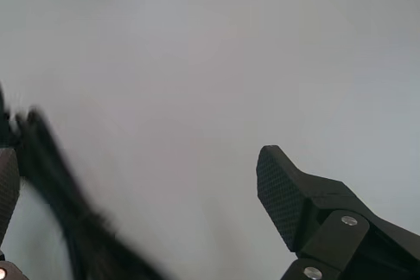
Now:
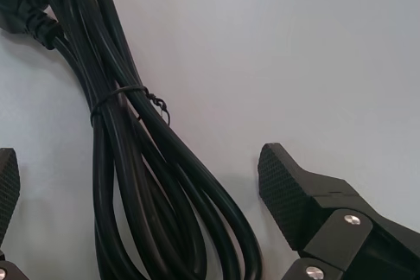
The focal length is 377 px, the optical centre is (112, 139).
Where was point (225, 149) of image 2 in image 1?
[154, 225]
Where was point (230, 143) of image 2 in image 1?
[156, 219]
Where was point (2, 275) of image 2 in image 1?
on the gripper
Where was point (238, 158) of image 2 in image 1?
[164, 230]
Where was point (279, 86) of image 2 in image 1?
[182, 167]
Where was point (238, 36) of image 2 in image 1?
[146, 131]
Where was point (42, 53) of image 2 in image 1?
hidden
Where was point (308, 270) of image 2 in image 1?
on the gripper
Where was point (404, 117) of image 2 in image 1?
hidden
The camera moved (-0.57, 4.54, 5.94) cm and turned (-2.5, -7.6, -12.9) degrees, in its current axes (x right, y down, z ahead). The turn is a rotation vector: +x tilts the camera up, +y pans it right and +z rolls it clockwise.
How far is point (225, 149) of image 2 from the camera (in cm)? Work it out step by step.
In image 1: (154, 225)
Lens distortion: small
With the camera's turn undone = (154, 225) rotated by (2.5, 7.6, 12.9) degrees = (186, 222)
Shift in y = 222 - 149 = 73 px
Pixels from centre = 222 - 139 = 83 px
Depth = (focal length * move down - pixels from centre * move ahead) / shift = (377 * 4.54 - 83 * 5.94) / 73 = (1711.58 - 493.02) / 73 = 1218.56 / 73 = 16.7 cm
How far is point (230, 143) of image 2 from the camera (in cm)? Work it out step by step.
In image 1: (156, 219)
Lens distortion: small
With the camera's turn undone = (156, 219) rotated by (2.5, 7.6, 12.9) degrees = (189, 217)
Shift in y = 217 - 143 = 74 px
Pixels from centre = 217 - 139 = 78 px
Depth = (focal length * move down - pixels from centre * move ahead) / shift = (377 * 4.54 - 78 * 5.94) / 74 = (1711.58 - 463.32) / 74 = 1248.26 / 74 = 16.9 cm
